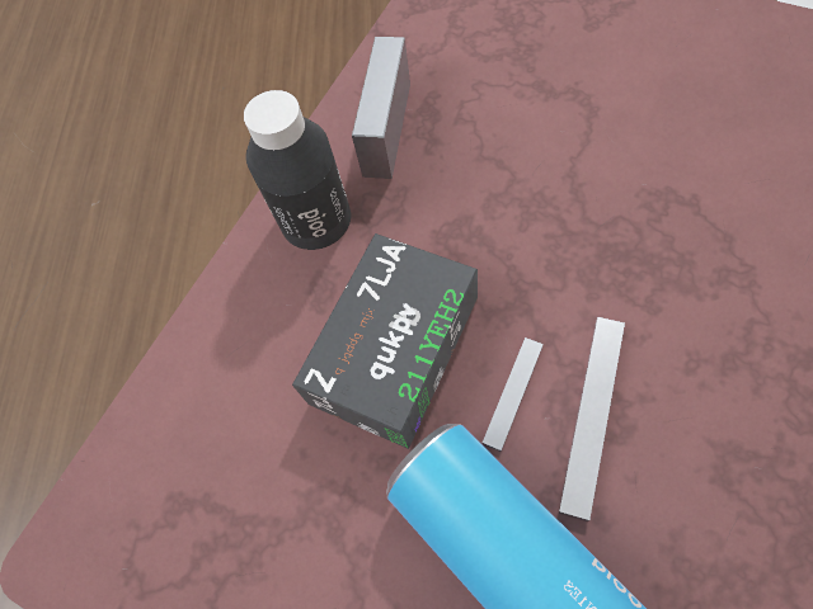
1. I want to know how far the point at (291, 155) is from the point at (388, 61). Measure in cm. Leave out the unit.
12.5
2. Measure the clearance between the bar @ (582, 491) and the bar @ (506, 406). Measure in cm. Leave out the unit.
2.7
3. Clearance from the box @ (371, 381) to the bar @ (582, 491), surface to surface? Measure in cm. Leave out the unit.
7.2
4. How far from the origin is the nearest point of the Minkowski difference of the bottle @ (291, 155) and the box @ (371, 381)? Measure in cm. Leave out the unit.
3.6
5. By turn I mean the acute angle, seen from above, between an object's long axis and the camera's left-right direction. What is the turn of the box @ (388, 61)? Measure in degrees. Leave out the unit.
81
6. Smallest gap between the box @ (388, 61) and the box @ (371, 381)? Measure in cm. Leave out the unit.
6.7
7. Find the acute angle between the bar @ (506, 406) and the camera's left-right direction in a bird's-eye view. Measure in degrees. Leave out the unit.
65
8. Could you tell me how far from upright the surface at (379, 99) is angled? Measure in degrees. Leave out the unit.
90
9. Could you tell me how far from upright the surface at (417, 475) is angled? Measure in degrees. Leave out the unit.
69
